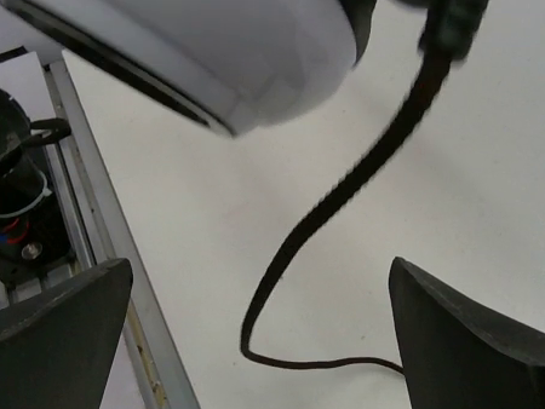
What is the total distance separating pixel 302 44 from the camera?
0.285 feet

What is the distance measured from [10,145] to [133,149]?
14.3 centimetres

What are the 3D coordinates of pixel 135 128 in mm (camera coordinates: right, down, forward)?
(-162, -89, 564)

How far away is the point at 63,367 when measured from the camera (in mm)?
104

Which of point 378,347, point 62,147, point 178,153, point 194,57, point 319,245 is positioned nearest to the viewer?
point 194,57

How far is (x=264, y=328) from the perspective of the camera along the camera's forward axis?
386mm

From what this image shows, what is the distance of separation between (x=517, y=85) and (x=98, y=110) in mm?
499

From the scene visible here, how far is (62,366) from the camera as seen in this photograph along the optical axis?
10.3 cm

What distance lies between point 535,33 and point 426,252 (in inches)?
14.57

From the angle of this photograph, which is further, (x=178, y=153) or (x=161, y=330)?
(x=178, y=153)

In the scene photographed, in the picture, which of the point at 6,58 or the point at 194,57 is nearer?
the point at 194,57

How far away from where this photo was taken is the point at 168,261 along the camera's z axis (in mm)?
439

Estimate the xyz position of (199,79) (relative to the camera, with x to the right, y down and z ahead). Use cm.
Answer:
(-1.4, -2.3, 8.9)

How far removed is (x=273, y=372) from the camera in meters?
0.362

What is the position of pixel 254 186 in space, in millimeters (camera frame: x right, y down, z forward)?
(-18, -18, 485)

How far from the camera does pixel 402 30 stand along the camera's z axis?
628mm

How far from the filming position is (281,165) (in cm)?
50.0

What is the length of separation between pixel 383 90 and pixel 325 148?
0.115m

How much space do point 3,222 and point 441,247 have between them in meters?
0.421

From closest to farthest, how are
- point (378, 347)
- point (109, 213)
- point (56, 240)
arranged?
point (378, 347)
point (56, 240)
point (109, 213)

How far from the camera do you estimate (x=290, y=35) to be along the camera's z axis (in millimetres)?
85

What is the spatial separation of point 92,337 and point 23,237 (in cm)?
39.8

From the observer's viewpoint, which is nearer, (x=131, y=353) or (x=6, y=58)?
(x=131, y=353)
